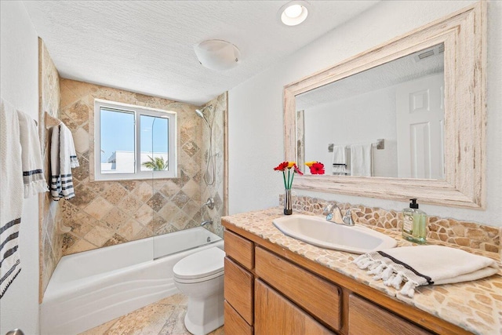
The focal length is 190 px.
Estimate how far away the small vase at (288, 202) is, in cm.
137.6
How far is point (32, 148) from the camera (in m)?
0.817
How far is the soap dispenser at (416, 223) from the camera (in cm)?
88.3
